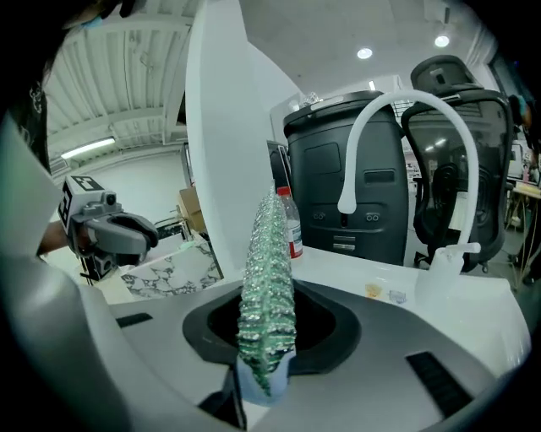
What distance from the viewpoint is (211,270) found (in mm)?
628

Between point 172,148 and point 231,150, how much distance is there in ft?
11.934

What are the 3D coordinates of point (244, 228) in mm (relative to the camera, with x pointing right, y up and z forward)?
(-94, -37, 420)

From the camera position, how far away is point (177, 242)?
0.813m

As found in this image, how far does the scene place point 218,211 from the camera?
0.354 meters

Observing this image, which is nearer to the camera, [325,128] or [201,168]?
[201,168]

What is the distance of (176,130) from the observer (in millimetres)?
2078

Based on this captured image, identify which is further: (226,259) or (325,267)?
(226,259)

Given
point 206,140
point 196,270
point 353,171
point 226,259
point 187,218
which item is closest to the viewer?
point 353,171

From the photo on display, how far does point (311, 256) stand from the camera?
14.60 inches

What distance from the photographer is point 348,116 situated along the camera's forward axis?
0.384m

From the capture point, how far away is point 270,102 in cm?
160.4

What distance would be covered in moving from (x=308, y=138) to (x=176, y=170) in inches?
150.41

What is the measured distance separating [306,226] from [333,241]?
156 mm

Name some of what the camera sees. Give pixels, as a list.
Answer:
- scrubber (269, 286)

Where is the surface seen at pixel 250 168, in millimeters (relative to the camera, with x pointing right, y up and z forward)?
(-76, 168, 417)

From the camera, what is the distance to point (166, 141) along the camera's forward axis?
225.0cm

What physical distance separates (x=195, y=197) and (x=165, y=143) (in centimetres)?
258.7
